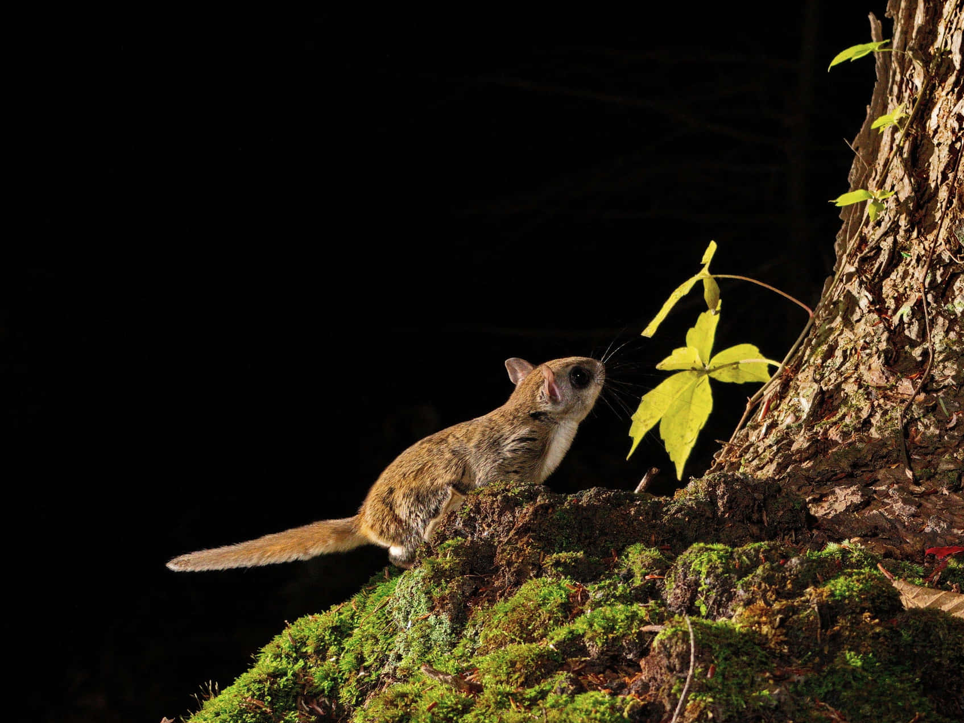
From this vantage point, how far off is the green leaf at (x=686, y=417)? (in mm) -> 517 mm.
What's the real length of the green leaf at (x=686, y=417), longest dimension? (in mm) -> 45 mm.
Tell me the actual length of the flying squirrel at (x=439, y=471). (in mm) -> 243 mm.
